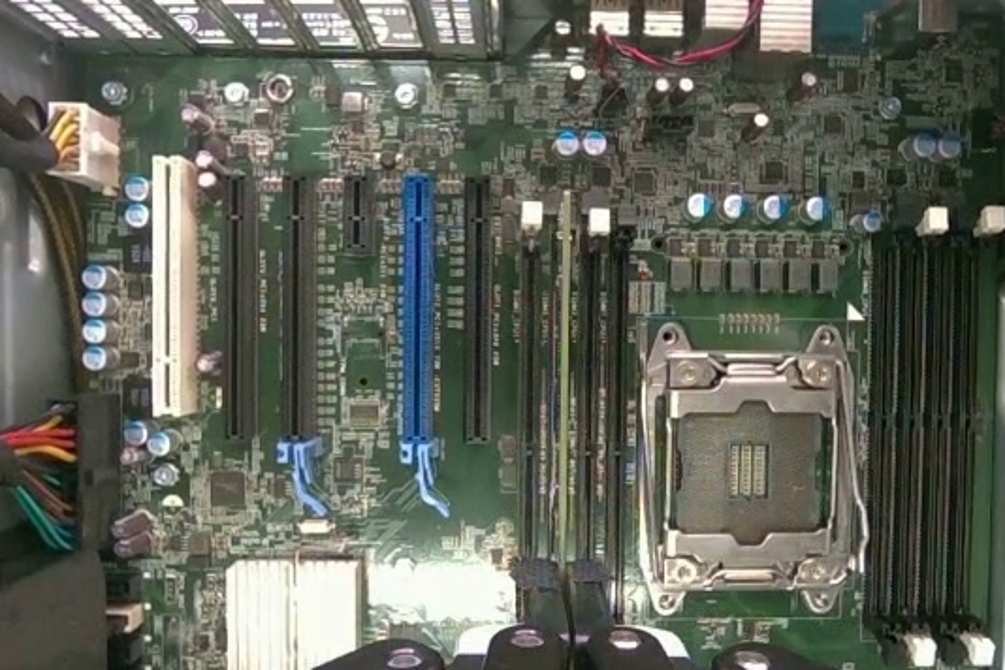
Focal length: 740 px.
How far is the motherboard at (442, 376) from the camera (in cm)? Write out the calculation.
Actual size ≈ 32.1 cm
Edges: (91, 380), (992, 370)
Size in pixels = √((992 − 91)² + (380 − 370)²) = 901 px
Depth = focal length × actual size ÷ size in pixels = 740 × 32.1 ÷ 901 = 26.4 cm
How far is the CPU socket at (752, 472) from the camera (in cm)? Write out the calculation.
Actual size ≈ 8.3 cm
Edges: (752, 352), (752, 588)
Size in pixels = 588 − 352 = 236 px
Depth = focal length × actual size ÷ size in pixels = 740 × 8.3 ÷ 236 = 26.0 cm
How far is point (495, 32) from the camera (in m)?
0.238
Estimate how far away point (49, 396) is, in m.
0.246
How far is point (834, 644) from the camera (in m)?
0.268
